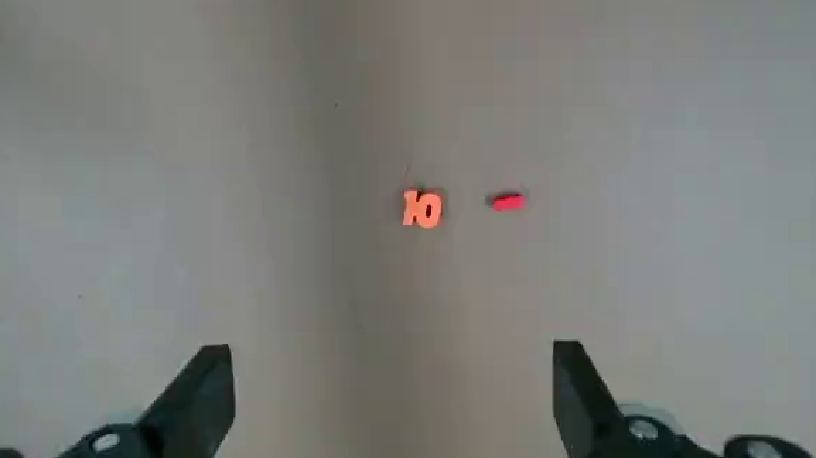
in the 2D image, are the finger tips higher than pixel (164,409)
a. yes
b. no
a.
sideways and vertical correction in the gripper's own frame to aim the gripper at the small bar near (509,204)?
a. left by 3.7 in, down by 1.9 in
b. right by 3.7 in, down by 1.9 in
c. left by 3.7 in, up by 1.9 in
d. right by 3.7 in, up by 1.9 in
b.
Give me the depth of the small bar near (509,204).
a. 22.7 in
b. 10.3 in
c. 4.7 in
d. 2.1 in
a.
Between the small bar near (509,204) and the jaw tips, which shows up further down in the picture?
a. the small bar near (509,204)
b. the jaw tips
b.
